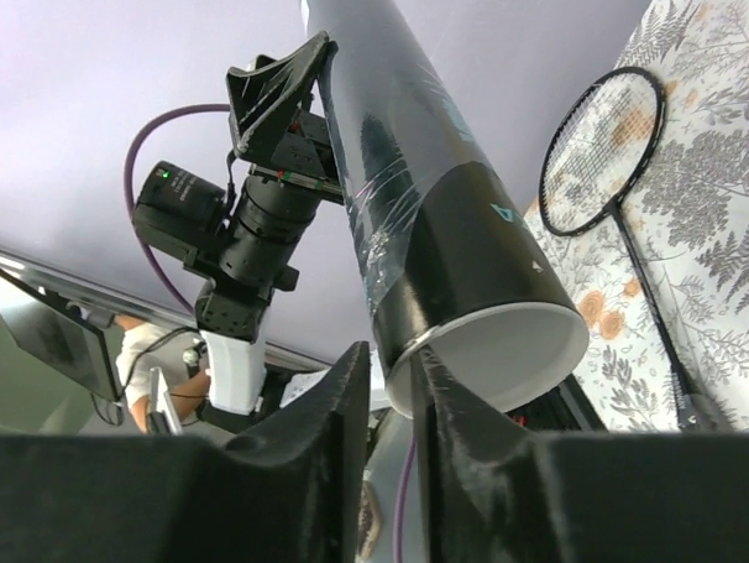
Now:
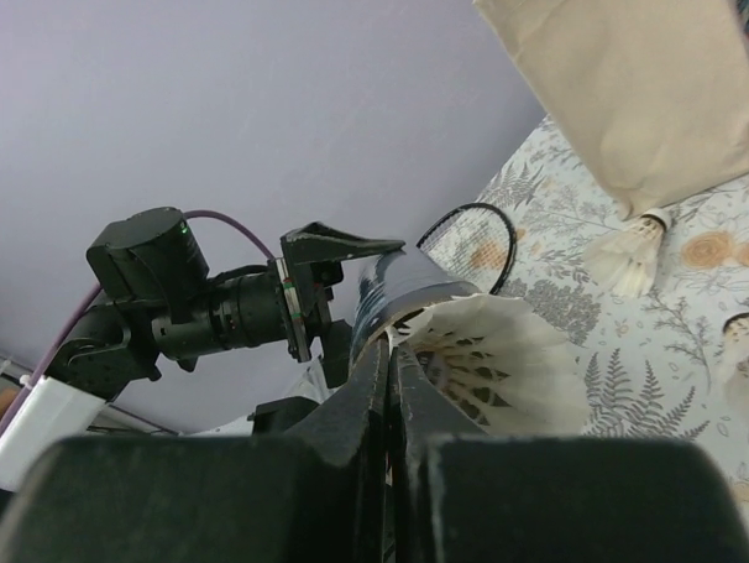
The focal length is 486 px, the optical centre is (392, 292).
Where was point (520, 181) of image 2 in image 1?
[667, 24]
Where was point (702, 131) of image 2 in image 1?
out of view
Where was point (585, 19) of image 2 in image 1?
out of view
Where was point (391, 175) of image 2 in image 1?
[508, 68]
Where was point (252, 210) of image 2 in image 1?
hidden
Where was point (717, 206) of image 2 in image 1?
out of view
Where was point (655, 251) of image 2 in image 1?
out of view
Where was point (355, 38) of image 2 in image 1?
out of view
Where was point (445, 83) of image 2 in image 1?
out of view
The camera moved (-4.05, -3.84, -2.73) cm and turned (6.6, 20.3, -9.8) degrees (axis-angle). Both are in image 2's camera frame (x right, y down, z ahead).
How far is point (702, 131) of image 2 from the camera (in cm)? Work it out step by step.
Match in image 1: out of view, so can't triangulate
Depth by eye ≈ 40.9 cm
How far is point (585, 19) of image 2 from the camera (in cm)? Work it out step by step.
Match in image 1: out of view, so can't triangulate
Depth by eye ≈ 37.8 cm
